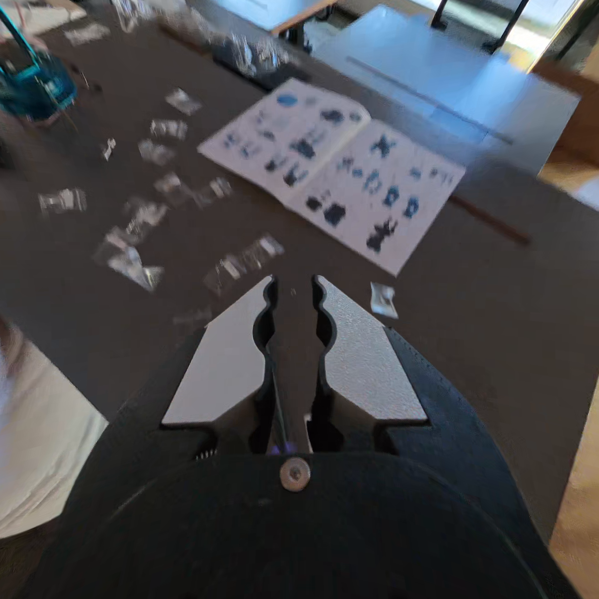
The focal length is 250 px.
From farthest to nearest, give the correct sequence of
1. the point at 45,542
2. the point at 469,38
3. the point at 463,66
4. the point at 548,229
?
the point at 469,38
the point at 463,66
the point at 45,542
the point at 548,229

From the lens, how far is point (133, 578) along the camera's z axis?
3.8cm

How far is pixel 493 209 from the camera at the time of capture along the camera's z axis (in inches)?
17.57

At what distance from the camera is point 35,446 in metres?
0.344

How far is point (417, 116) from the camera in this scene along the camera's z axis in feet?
1.726

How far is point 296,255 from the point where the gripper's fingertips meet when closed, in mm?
238

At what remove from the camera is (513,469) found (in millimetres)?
297

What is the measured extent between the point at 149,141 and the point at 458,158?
57.9 centimetres

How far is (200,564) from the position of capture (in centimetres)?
4.0

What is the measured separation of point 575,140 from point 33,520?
3.491 metres

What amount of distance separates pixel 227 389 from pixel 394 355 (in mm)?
53

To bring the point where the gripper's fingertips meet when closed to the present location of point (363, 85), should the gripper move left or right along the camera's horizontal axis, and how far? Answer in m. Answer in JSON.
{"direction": "right", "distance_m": 0.142}

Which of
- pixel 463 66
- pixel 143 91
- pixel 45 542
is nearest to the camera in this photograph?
pixel 143 91

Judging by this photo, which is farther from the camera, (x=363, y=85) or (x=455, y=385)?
(x=363, y=85)

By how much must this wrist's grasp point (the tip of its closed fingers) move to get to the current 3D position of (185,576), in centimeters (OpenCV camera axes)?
(-1.6, 5.6, -11.5)

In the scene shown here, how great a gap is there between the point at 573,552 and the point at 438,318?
1.628 metres

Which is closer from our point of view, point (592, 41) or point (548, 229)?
point (548, 229)

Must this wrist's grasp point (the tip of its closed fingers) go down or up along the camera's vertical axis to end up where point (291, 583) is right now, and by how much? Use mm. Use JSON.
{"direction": "down", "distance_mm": 56}

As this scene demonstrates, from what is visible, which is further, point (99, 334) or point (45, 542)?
point (45, 542)

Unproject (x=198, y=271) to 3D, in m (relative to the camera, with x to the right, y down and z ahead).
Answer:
(-0.147, -0.040, 0.365)

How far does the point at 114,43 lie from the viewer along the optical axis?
548mm

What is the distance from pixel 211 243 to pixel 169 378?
34.1 centimetres

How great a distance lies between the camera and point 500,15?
148.8cm

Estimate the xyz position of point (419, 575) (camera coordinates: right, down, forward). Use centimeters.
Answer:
(1.8, 4.2, 3.8)

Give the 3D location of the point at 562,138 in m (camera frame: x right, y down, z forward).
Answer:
(2.178, -1.331, 2.080)

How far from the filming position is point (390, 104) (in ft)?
1.751

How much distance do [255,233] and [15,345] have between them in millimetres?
374
